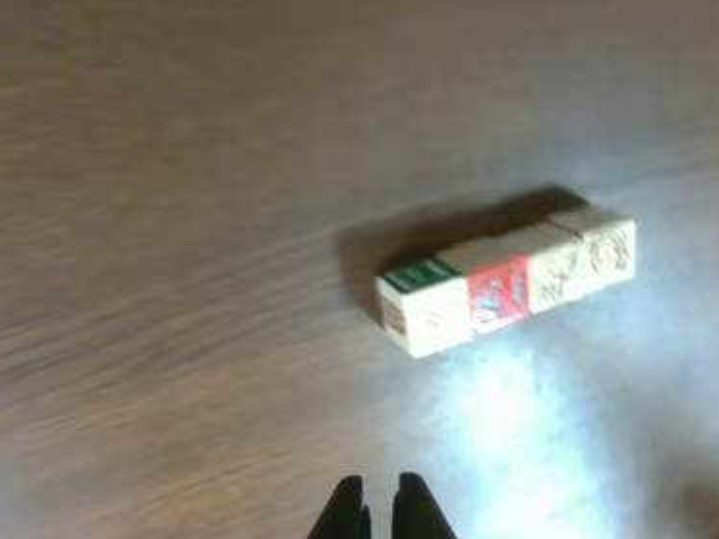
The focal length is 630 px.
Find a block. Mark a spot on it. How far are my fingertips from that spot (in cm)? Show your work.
Where the fingertips would meet: pixel (380, 507), depth ~ 9.5 cm
Block: pixel (420, 290), depth ~ 26.3 cm
Forward = object depth - fingertip depth = 26.3 - 9.5 = 16.8 cm
Right of the fingertips ~ 1.5 cm
Down from the fingertips ~ -3.2 cm
Total distance = sqrt(forward**2 + right**2 + down**2) = sqrt(16.8**2 + 1.5**2 + (-3.2)**2) = 17.2 cm
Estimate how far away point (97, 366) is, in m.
0.250
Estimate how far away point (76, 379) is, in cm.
24.9
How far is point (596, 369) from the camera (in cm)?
35.9
